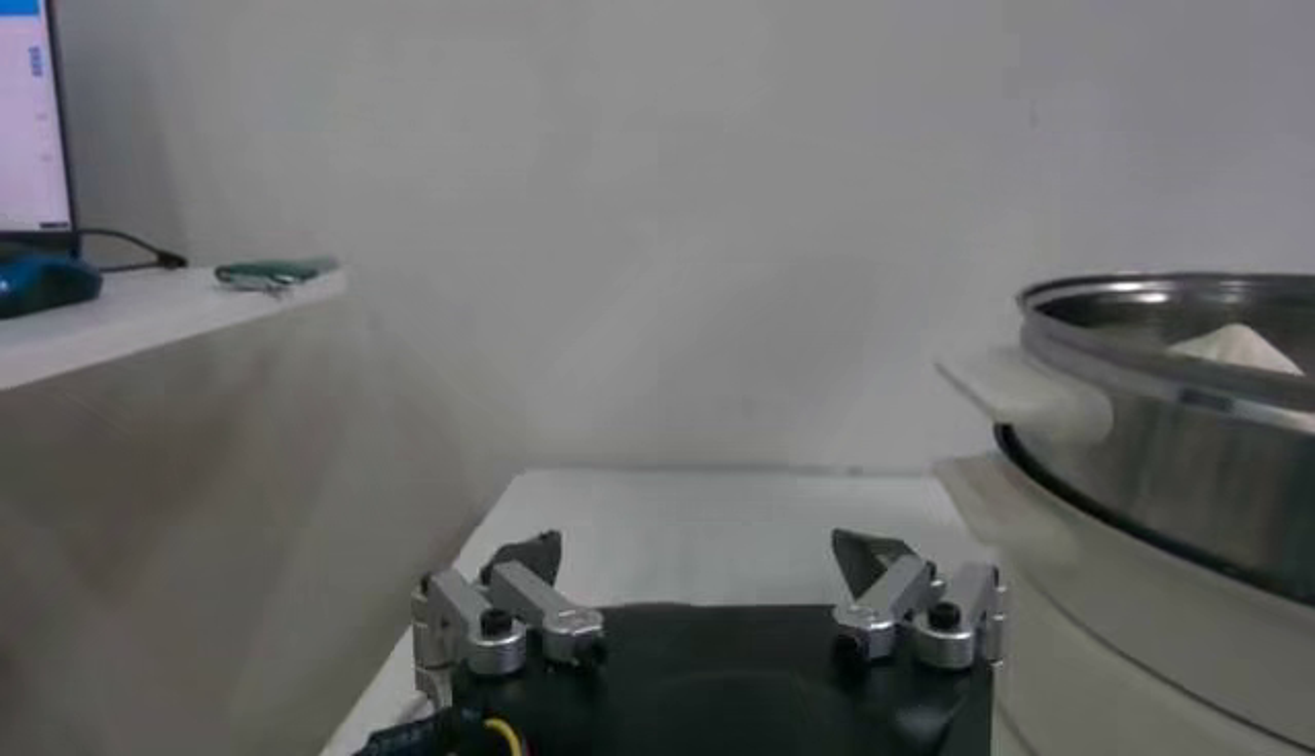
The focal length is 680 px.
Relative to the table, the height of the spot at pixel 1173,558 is sixteen centimetres.
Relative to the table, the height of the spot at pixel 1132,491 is seventeen centimetres.
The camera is twenty-nine centimetres above the table.
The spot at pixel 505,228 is twenty-three centimetres above the table.
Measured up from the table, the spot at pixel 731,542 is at zero centimetres.
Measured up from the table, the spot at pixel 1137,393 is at twenty-one centimetres.
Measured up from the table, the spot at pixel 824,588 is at zero centimetres.
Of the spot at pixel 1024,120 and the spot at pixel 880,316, the spot at pixel 880,316 is lower.
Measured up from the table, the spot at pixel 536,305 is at sixteen centimetres.
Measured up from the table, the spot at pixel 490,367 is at ten centimetres.
